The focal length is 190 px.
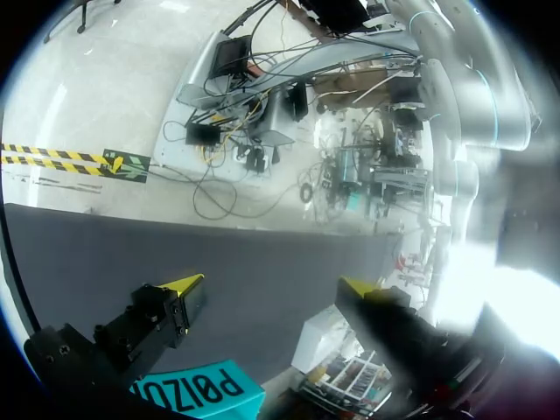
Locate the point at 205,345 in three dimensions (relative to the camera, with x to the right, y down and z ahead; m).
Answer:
(-0.174, 0.339, 0.357)

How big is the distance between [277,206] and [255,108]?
0.826 metres

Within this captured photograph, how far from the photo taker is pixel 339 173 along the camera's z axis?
2088 mm

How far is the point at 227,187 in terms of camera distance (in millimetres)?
1200

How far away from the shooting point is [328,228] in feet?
7.018

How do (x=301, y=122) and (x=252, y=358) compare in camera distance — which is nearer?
(x=252, y=358)

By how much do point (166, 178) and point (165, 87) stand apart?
0.578 m

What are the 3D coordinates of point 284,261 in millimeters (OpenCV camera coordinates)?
(32, 144, 527)

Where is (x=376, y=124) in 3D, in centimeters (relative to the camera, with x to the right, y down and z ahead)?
(159.8, -135.7, 231.0)

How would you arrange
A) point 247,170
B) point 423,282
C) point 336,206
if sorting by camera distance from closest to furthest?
point 247,170
point 423,282
point 336,206

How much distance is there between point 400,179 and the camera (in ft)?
5.962

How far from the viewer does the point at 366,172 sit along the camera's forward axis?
6.447 feet

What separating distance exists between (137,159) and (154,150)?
5.16 inches

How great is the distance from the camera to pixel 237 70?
63.4 cm

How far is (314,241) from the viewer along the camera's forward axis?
0.630 metres

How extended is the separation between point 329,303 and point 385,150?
2.112 meters

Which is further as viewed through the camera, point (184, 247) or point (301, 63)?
point (301, 63)

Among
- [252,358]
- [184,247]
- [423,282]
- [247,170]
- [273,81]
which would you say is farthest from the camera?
[423,282]

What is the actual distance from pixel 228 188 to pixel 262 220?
39.7 cm

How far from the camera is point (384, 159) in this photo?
2044 mm

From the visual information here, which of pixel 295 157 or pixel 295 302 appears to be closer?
pixel 295 302

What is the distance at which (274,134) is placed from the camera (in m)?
1.059

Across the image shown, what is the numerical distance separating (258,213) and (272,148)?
19.67 inches
